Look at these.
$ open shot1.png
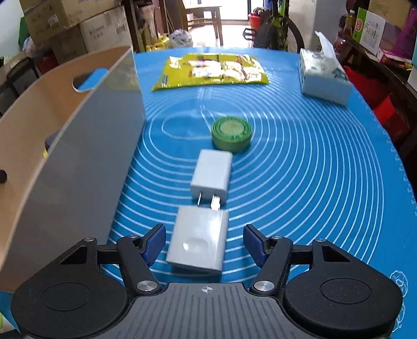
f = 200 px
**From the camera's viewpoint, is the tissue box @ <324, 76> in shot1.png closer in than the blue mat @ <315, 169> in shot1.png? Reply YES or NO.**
NO

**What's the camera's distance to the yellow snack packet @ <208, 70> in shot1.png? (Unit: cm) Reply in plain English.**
Its depth is about 36.3 centimeters.

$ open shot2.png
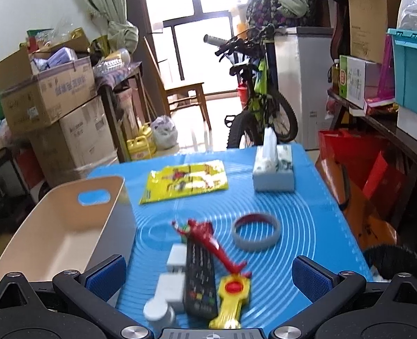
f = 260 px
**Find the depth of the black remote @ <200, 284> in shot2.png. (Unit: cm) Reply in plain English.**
Around 34.6 centimeters.

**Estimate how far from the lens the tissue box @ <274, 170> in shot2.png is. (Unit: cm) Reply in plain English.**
It's about 54.8 centimeters away.

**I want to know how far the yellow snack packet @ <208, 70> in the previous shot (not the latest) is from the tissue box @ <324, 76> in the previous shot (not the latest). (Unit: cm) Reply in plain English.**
About 21.9 centimeters apart.

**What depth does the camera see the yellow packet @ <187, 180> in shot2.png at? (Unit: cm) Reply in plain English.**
About 66.1 centimeters from the camera.

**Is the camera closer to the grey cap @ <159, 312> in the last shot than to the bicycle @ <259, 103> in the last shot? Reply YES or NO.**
YES

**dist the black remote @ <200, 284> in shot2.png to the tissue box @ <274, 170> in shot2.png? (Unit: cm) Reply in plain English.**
~30.2 centimeters

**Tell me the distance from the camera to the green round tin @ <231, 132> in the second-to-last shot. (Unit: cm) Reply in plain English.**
Maybe 23.1 centimeters.

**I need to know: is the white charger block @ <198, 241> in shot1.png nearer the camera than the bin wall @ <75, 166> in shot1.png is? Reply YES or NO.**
NO

